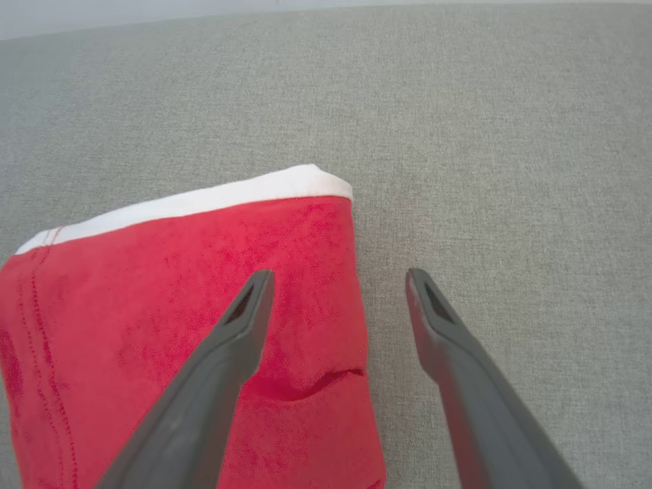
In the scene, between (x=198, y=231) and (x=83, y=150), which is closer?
(x=198, y=231)

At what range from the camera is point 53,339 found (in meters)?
0.148

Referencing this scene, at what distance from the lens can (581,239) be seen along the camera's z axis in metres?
0.181

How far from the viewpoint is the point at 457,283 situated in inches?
7.15

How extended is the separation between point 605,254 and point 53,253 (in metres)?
0.283

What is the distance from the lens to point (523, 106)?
0.223 m

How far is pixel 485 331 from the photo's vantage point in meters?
0.172

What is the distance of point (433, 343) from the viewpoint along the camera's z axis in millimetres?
78

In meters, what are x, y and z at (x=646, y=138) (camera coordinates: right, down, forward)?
(0.216, -0.071, 0.203)

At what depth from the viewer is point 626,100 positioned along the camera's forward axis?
8.56 inches

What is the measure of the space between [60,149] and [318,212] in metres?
0.239

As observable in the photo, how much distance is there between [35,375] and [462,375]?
175mm

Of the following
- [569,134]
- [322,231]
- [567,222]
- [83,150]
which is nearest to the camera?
[322,231]

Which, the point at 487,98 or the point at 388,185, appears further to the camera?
the point at 487,98

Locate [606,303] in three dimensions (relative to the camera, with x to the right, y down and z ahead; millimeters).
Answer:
(152, 32, 168)

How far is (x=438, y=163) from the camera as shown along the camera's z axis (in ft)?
0.694

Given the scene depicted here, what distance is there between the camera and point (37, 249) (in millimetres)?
157

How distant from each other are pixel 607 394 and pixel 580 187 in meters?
0.119

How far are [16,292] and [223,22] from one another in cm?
30.0

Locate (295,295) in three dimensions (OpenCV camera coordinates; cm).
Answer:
(-1.3, 2.2, 14.6)

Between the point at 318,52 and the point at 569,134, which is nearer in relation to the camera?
the point at 569,134

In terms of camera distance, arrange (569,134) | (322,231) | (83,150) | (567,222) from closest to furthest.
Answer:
(322,231)
(567,222)
(569,134)
(83,150)

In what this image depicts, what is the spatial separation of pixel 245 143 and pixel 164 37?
7.23 inches
